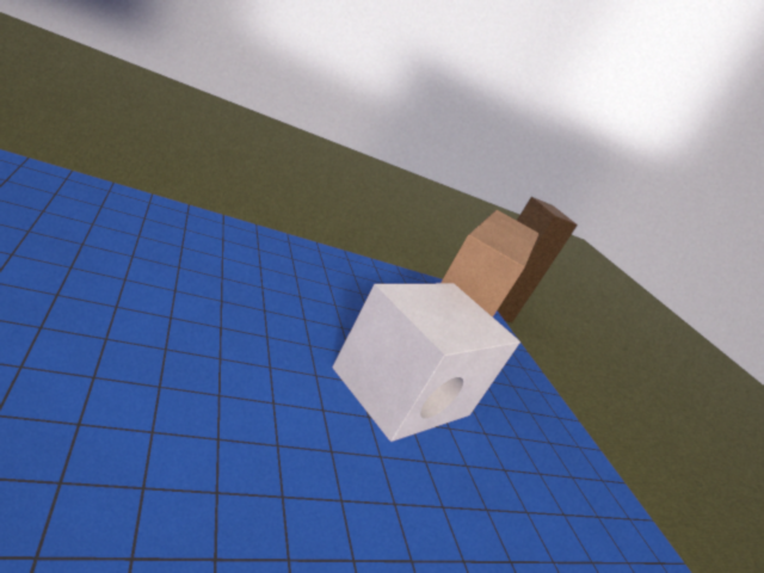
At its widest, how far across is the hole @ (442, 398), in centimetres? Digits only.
3
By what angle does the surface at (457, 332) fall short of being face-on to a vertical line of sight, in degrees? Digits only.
0
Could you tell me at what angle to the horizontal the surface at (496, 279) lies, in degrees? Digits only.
90
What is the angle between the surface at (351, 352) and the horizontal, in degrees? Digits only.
90
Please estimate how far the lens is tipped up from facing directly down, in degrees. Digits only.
66
